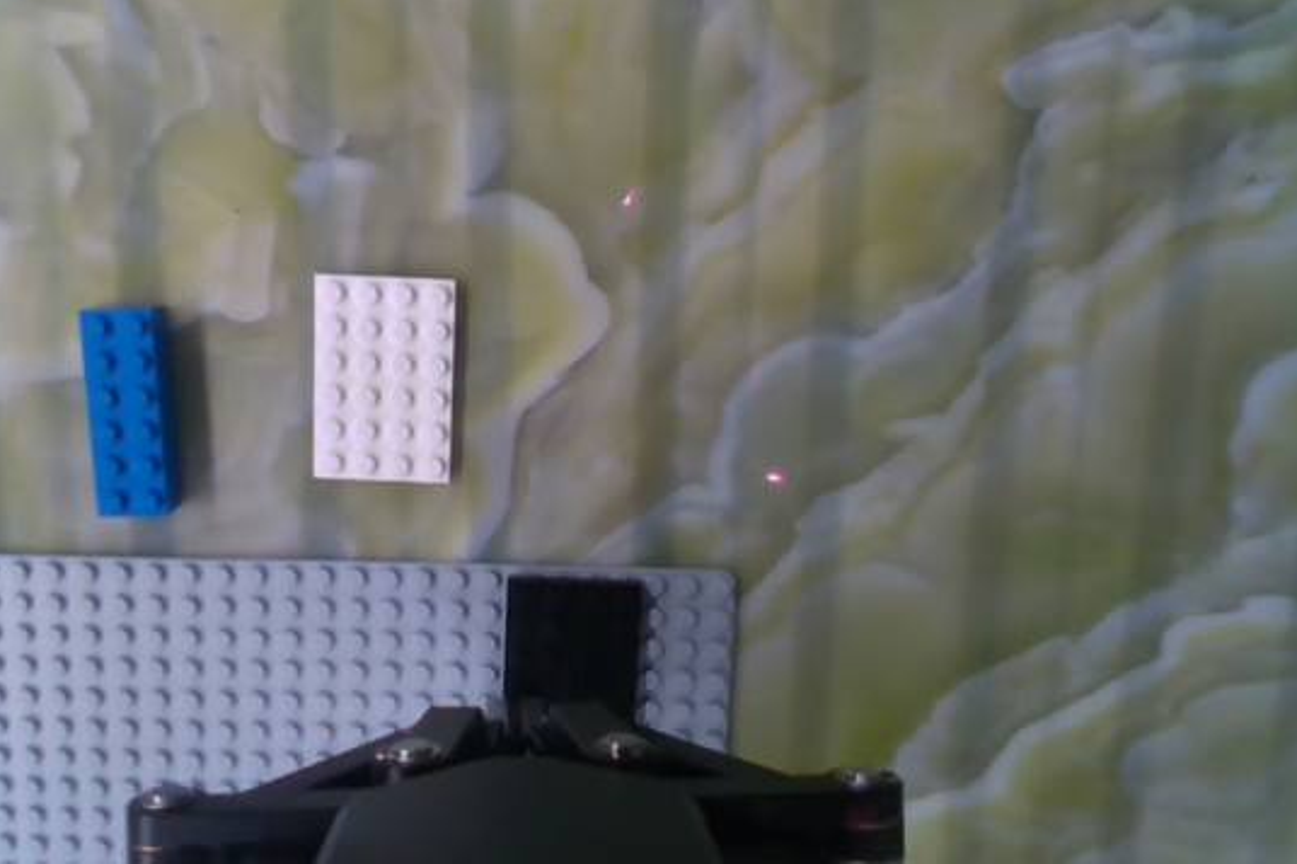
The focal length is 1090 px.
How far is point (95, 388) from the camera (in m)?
0.244
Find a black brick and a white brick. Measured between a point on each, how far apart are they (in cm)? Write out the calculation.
Black brick: pixel (572, 642), depth: about 26.1 cm
White brick: pixel (385, 376), depth: about 25.2 cm
Difference across the image: about 7.7 cm
Depth difference = 26.1 - 25.2 = 0.9 cm
Straight-line distance = sqrt(difference across the image^2 + depth difference^2) = sqrt(7.7^2 + 0.9^2) = 7.8 cm
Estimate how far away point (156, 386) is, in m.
0.246
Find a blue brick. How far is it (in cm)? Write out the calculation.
Position in the image: (127, 412)
Edge pixels: (122, 308), (139, 515)
Size in the image = sqrt((139 - 122)^2 + (515 - 308)^2) = 208 px
Real size: about 4.7 cm
Depth = focal length * real size / size in the image = 1090 * 4.7 / 208 = 24.6 cm
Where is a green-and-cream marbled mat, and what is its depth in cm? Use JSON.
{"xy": [918, 354], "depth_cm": 25.5}
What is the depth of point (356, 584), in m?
0.261
